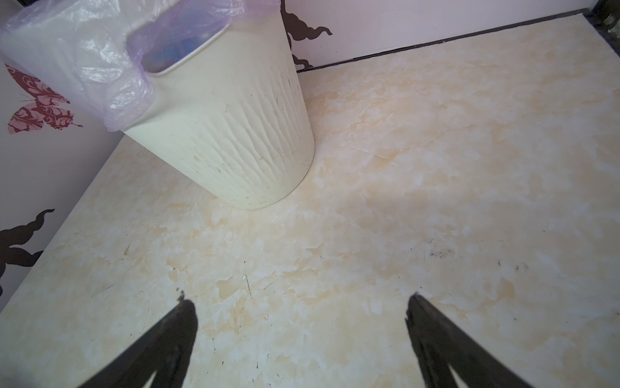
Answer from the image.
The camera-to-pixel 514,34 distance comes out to 39.6 centimetres.
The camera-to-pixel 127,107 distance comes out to 16.4 centimetres.
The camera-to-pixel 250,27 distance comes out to 18.9 centimetres.
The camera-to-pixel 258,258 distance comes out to 33.5 centimetres.
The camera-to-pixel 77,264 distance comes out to 46.1 centimetres.
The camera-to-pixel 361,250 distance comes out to 29.4 centimetres.
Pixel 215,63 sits 18.3 centimetres from the camera.
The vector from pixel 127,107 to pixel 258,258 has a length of 24.4 centimetres.
